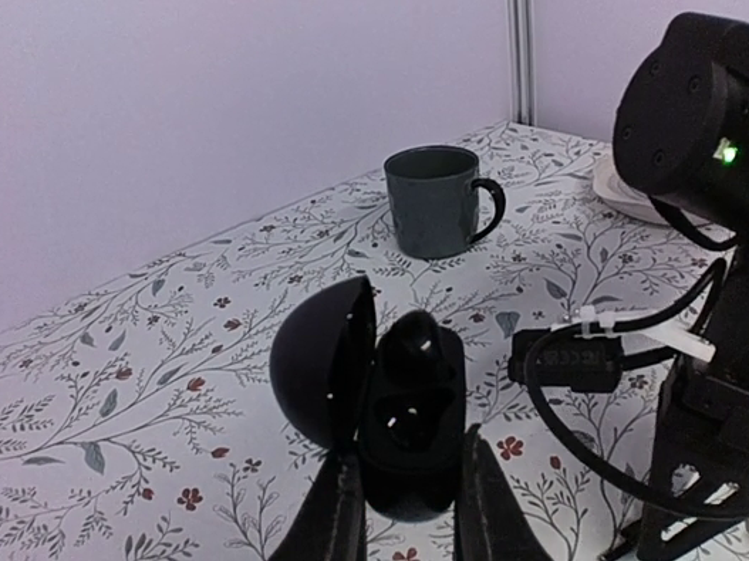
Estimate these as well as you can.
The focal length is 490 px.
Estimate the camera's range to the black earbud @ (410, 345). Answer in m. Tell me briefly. The depth is 0.099 m.
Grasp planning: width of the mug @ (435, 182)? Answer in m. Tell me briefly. About 0.106 m.
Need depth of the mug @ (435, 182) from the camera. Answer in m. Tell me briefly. The camera is 0.417 m from the mug @ (435, 182).
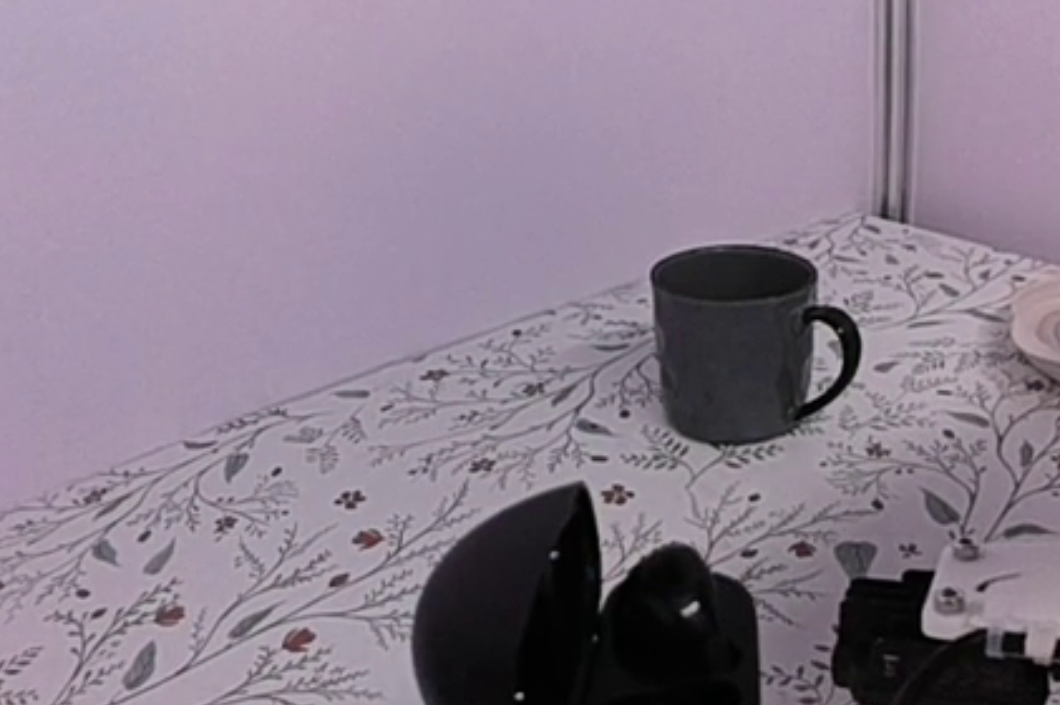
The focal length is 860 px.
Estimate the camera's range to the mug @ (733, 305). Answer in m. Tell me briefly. The depth is 0.420 m.
